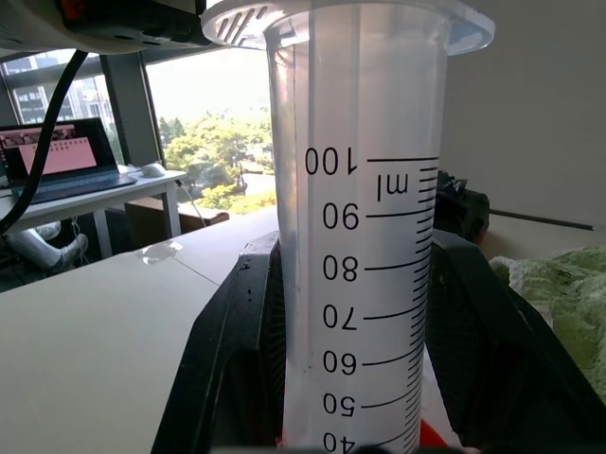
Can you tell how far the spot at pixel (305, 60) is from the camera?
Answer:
6.5 cm.
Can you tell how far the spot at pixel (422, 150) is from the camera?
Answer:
6.8 cm.
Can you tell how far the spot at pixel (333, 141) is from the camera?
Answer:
6.5 cm.
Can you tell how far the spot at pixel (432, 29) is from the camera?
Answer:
6.5 cm.
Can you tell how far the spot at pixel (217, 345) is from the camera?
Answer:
6.1 cm.
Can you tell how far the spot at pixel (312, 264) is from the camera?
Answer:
7.3 cm.
